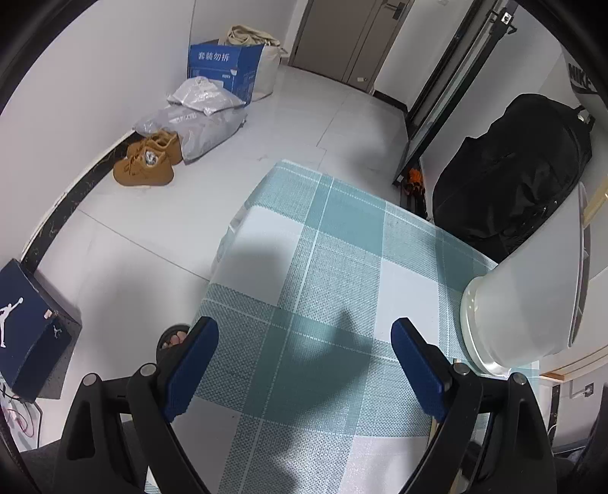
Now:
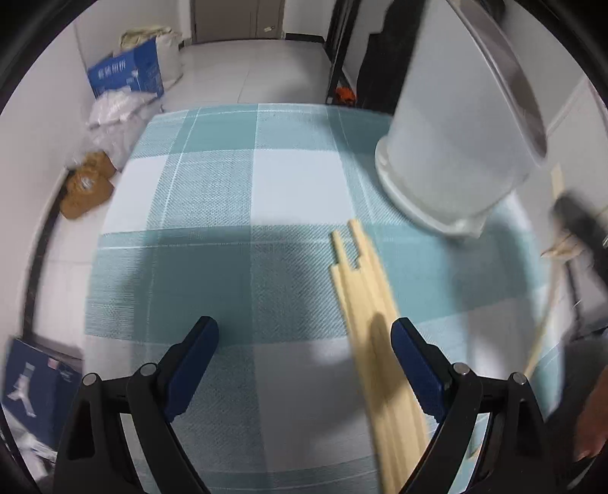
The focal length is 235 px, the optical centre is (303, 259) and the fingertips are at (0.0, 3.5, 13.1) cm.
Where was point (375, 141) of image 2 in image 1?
[466, 281]
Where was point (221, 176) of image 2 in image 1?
[354, 278]
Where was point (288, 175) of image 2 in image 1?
[404, 297]
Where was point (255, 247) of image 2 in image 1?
[373, 359]
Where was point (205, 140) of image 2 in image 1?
[339, 225]
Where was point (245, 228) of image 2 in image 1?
[368, 339]
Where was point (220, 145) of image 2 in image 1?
[353, 238]
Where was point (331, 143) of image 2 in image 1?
[434, 270]
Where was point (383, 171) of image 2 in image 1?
[466, 313]
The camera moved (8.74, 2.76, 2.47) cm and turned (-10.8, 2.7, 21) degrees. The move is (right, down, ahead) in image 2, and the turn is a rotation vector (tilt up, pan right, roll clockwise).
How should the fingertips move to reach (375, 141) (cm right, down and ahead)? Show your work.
Same point in image 1: (466, 281)
Lens distortion: too large to triangulate
Estimated depth ≈ 19.9 cm
Right of the camera ≈ 7.0 cm
Down from the camera ≈ -11.5 cm
From the fingertips = (right, down, depth) − fingertips = (7.0, -11.5, 19.9) − (0.0, 3.5, 13.1) = (7.0, -15.0, 6.8) cm
Would closing now pinch that exact spot? no
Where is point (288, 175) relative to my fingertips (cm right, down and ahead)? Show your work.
Same point in image 1: (404, 297)
Lens distortion: too large to triangulate
Estimated depth ≈ 16.4 cm
Right of the camera ≈ -1.1 cm
Down from the camera ≈ -6.1 cm
From the fingertips = (right, down, depth) − fingertips = (-1.1, -6.1, 16.4) − (0.0, 3.5, 13.1) = (-1.1, -9.6, 3.3) cm
Would closing now pinch that exact spot? no
